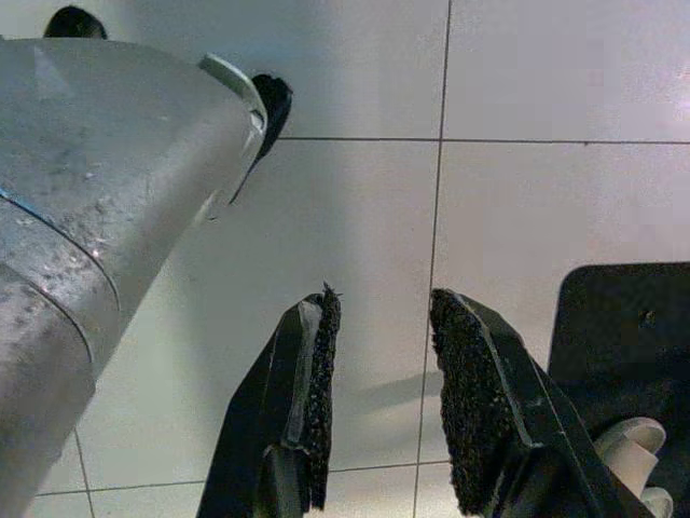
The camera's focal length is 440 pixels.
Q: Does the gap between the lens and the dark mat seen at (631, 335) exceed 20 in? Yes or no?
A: Yes
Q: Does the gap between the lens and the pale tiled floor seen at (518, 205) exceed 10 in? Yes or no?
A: Yes
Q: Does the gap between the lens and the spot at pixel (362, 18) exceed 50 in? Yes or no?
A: No
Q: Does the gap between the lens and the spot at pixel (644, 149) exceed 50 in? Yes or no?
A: No
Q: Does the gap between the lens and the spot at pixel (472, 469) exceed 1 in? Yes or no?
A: Yes
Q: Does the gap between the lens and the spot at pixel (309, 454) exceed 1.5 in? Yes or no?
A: Yes
